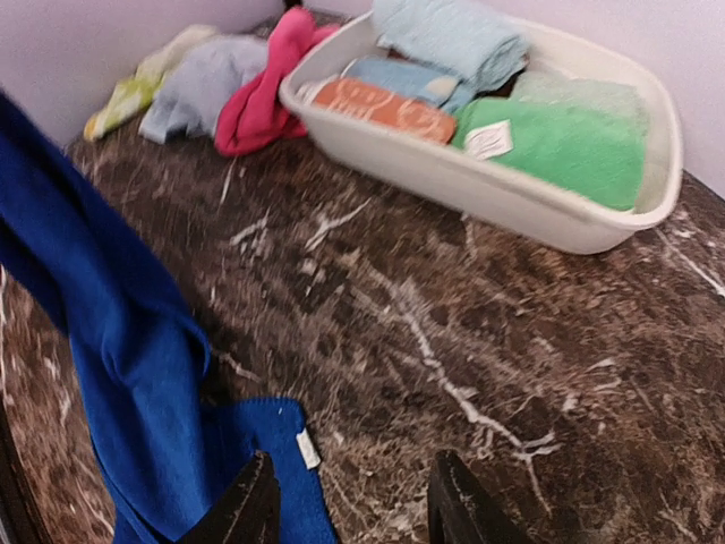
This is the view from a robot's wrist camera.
The camera depth at the spot at (517, 229) is 11.4 inches.
Of the two, the spot at (346, 125) and the spot at (583, 177), the one nearest the camera is the spot at (583, 177).
Looking through the camera, the spot at (651, 467) is about 7.6 inches away.
The spot at (565, 404) lies at roughly 9.0 inches from the camera.
The z-distance from the camera to the spot at (104, 359) is 9.7 inches.
Seen from the camera, the spot at (599, 127) lies at a depth of 9.2 inches.
Measured in 3D, the distance from the spot at (517, 229) to the spot at (583, 177) is 2.8 inches.
